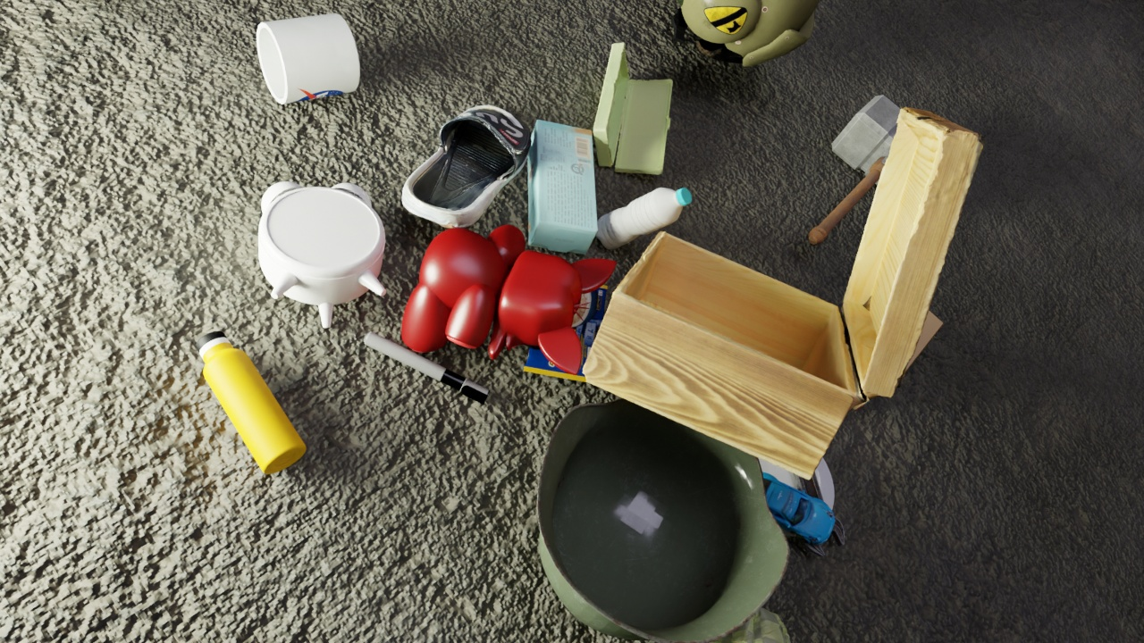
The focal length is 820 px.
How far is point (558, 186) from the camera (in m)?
0.99
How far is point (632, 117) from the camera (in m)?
1.08
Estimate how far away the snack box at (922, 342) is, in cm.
101.8
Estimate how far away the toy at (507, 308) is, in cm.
86.0
